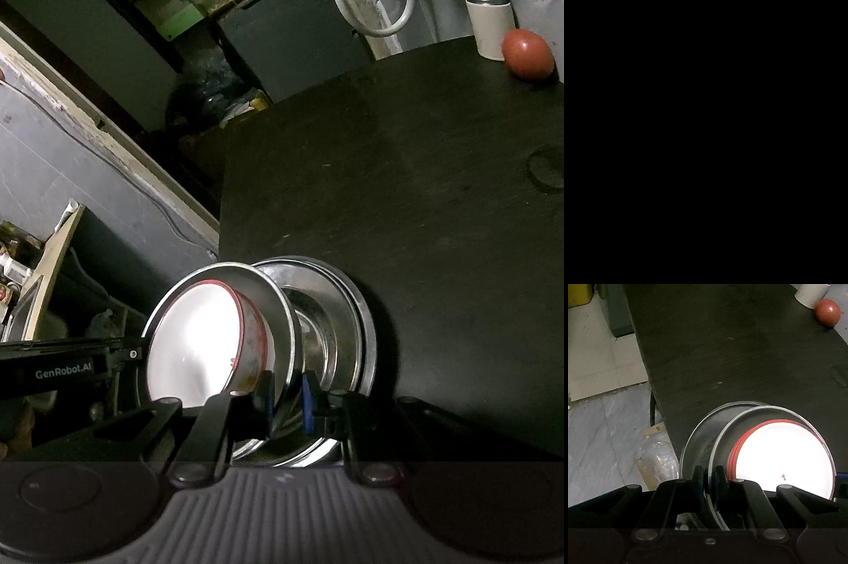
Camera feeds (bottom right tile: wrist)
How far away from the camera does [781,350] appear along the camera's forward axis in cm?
36.3

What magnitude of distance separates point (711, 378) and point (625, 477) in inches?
31.28

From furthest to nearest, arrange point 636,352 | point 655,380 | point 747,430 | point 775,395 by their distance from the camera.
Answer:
point 636,352 > point 775,395 > point 655,380 > point 747,430

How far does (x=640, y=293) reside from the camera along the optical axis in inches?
13.64

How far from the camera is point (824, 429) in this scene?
0.306 meters

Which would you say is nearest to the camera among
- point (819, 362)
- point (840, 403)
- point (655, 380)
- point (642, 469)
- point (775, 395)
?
point (655, 380)

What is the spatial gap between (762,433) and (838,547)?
4.88 inches

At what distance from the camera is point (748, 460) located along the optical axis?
0.159 meters

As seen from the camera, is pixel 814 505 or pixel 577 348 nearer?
pixel 814 505

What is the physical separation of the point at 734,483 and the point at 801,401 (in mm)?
257

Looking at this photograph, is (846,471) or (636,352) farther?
(636,352)

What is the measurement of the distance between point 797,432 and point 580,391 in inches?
45.91

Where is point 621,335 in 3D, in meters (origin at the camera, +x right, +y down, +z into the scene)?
(-0.548, -0.555, 1.230)

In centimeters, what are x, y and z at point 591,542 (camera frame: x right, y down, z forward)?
(-3.5, 3.6, 5.2)

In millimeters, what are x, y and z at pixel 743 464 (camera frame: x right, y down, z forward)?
(26, 29, 157)

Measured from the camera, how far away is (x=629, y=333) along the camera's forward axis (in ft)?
4.073

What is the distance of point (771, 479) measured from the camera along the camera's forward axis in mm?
158

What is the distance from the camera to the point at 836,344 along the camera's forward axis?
439 mm

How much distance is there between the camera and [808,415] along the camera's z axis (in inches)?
12.18

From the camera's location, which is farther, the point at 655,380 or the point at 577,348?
the point at 577,348

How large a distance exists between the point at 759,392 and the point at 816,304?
35.1cm

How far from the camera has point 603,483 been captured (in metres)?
0.887

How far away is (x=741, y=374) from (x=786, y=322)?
0.712 feet
